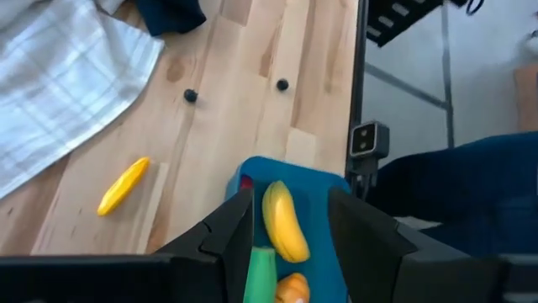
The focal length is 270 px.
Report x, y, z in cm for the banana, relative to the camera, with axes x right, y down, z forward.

(1.7, 8.9, 29.2)

